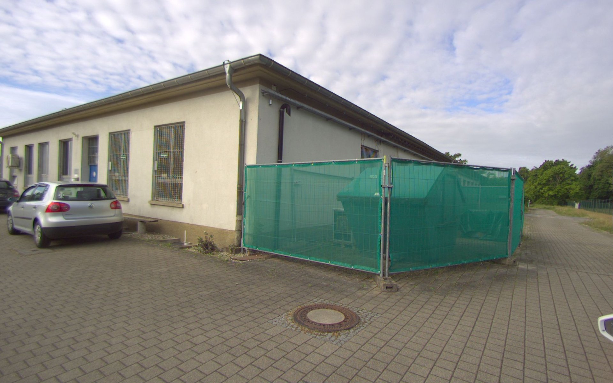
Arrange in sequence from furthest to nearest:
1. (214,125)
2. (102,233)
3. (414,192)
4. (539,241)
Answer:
(539,241) → (102,233) → (214,125) → (414,192)

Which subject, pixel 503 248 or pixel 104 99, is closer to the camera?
pixel 503 248

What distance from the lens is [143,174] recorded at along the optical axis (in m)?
9.94

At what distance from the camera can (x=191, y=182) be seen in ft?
27.8

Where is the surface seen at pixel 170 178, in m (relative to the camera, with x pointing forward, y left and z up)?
(9.27, 4.08, 0.44)

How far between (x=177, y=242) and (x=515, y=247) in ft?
29.3

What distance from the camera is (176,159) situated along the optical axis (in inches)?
356

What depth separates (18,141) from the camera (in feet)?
59.2

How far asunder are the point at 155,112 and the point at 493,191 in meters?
9.24

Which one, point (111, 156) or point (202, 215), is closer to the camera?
point (202, 215)

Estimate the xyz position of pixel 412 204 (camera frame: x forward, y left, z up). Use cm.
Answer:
(540, -177, -18)

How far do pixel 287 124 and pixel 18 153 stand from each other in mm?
18563

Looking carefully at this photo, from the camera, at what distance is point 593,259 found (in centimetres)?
730

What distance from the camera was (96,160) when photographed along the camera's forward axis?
1193 centimetres

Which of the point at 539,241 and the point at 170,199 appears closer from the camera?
the point at 170,199

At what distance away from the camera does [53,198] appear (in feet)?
23.1

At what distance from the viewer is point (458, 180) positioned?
5948mm

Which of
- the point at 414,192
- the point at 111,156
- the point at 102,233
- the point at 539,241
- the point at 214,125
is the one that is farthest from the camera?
the point at 111,156

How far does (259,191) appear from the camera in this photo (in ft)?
23.5

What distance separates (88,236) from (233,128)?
187 inches

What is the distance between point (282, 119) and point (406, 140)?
9.16 metres

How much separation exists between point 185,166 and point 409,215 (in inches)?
241

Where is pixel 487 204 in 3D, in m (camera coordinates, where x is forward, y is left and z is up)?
(6.36, -3.62, -0.20)
